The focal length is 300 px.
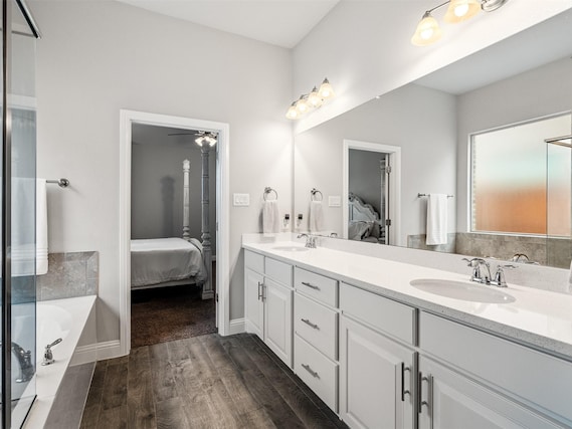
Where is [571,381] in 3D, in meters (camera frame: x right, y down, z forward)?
(0.70, 0.41, 0.75)

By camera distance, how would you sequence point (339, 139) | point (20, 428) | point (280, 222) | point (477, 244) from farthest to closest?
point (280, 222) > point (339, 139) > point (477, 244) > point (20, 428)

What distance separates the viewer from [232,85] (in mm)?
2798

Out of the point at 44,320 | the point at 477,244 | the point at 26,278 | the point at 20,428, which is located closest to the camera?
the point at 20,428

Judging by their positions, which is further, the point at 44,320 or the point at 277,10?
the point at 277,10

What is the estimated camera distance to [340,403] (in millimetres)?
1546

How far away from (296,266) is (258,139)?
58.1 inches

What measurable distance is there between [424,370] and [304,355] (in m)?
0.91

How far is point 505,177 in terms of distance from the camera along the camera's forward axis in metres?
1.38

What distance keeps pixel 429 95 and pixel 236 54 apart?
6.22ft

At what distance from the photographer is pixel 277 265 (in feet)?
7.14

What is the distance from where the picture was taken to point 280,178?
301cm

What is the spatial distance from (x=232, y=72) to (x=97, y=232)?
1.83 m

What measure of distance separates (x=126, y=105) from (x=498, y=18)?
8.05 feet

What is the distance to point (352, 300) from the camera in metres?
1.46

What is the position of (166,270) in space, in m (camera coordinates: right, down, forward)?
(-1.53, 0.72, 3.80)

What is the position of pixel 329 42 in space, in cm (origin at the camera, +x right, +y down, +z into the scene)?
(37, -146, 255)

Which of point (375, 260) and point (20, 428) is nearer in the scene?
point (20, 428)

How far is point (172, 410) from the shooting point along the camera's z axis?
5.57ft

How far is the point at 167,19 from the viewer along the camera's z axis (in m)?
2.54

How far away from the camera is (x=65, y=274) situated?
86.1 inches

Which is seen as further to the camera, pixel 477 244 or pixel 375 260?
pixel 375 260

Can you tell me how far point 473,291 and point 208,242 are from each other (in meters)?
3.38
